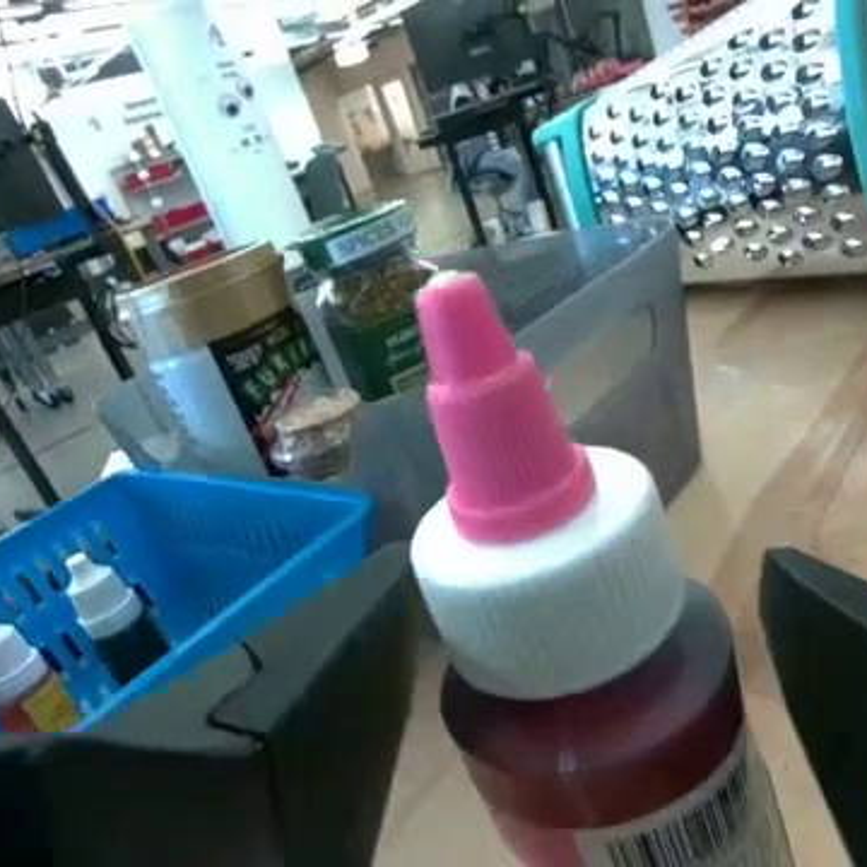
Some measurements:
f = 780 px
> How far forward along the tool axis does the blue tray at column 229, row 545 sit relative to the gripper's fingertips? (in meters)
0.125
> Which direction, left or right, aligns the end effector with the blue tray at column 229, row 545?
left
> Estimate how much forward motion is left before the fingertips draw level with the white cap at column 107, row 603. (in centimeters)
11.1
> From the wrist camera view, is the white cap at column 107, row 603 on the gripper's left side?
Yes
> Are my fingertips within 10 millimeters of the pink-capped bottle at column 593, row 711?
No
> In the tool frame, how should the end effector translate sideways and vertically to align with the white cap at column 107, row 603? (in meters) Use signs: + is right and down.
(-0.139, 0.074)
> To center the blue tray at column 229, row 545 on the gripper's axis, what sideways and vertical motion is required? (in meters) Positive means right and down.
(-0.104, 0.061)
